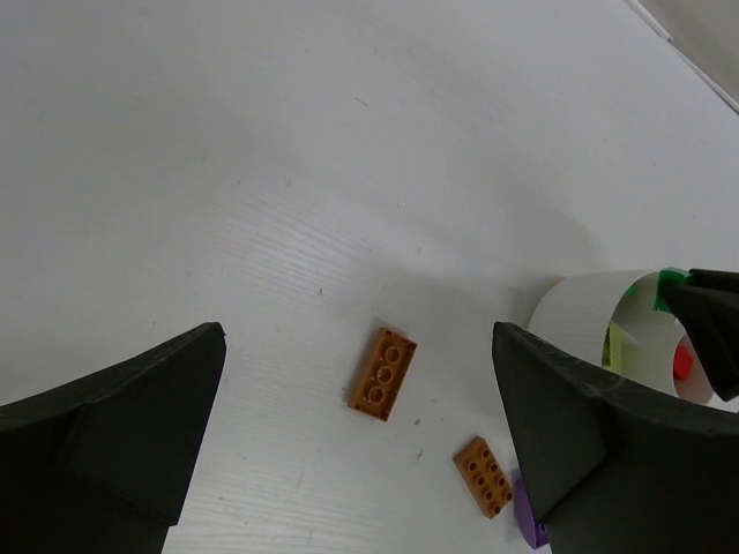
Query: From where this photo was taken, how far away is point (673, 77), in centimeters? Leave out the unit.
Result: 52.6
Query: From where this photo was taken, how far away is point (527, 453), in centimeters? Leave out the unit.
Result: 11.9
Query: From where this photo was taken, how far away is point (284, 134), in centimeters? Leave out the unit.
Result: 31.5
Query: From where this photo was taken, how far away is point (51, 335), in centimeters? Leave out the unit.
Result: 25.3
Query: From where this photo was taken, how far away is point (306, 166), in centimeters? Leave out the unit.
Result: 32.2
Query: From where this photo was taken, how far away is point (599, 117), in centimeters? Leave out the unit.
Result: 46.5
